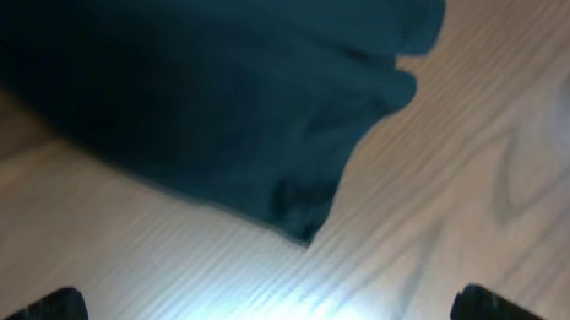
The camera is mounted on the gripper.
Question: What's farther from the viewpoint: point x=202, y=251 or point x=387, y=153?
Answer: point x=387, y=153

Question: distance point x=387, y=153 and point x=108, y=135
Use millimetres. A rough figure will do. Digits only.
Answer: 158

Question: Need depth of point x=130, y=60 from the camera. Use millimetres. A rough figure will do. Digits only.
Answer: 200

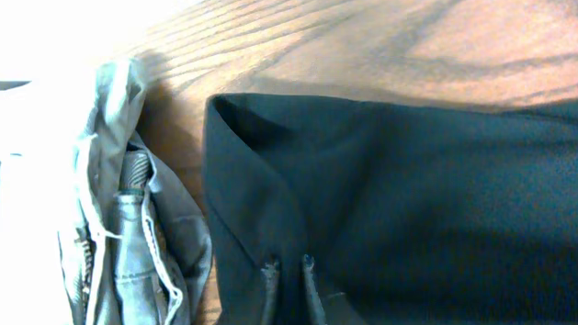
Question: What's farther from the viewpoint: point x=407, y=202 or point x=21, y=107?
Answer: point x=21, y=107

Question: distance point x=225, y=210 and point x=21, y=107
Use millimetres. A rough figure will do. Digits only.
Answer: 136

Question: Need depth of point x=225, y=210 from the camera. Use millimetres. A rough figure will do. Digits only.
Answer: 170

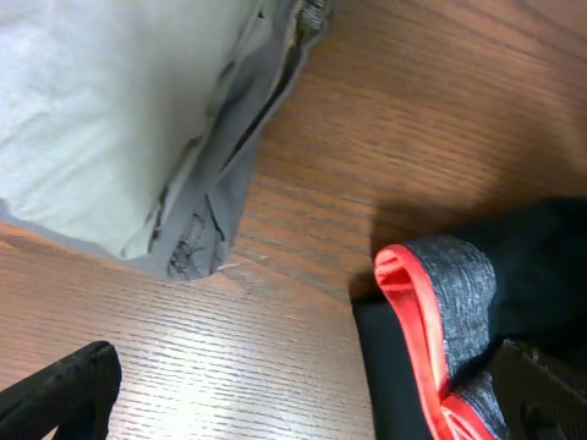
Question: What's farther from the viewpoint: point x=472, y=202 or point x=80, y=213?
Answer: point x=472, y=202

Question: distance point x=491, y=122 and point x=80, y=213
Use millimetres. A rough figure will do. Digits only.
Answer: 247

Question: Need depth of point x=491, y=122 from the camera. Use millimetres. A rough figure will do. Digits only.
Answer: 258

